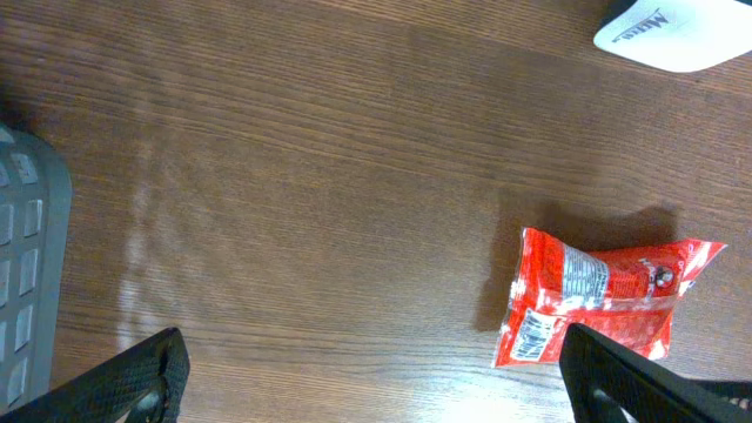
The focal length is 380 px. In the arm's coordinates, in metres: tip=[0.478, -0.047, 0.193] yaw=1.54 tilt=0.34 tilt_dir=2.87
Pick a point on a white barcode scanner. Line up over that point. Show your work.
White barcode scanner: at (679, 35)
Spot straight below the gripper: (354, 223)
Offset right in the picture ≈ 0.212 m
Offset up in the picture ≈ 0.131 m
Picture right, in the arm's axes = (cos(yaw), sin(yaw)) = (cos(1.54), sin(1.54)) = (0.031, 1.000)
Picture up, in the arm's axes = (-sin(yaw), cos(yaw)) = (-1.000, 0.031)
Move = offset right * picture right + offset up * picture up = 0.212 * (0.031, 1.000) + 0.131 * (-1.000, 0.031) = (-0.124, 0.216) m
New position = tip + move = (0.478, -0.047) + (-0.124, 0.216) = (0.354, 0.169) m
Distance to move = sqrt((-0.124)^2 + 0.216^2) = 0.249 m
Lined up before the move (within 0.02 m)? 0.249 >= 0.02, so no
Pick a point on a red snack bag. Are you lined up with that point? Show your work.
Red snack bag: at (615, 289)
Spot straight below the gripper: (354, 223)
Offset right in the picture ≈ 0.191 m
Offset up in the picture ≈ -0.045 m
Picture right, in the arm's axes = (cos(yaw), sin(yaw)) = (cos(1.54), sin(1.54)) = (0.031, 1.000)
Picture up, in the arm's axes = (-sin(yaw), cos(yaw)) = (-1.000, 0.031)
Move = offset right * picture right + offset up * picture up = 0.191 * (0.031, 1.000) + (-0.045) * (-1.000, 0.031) = (0.051, 0.190) m
New position = tip + move = (0.478, -0.047) + (0.051, 0.190) = (0.529, 0.143) m
Distance to move = sqrt(0.051^2 + 0.190^2) = 0.197 m
Lined up (within 0.02 m)? 0.197 >= 0.02, so no
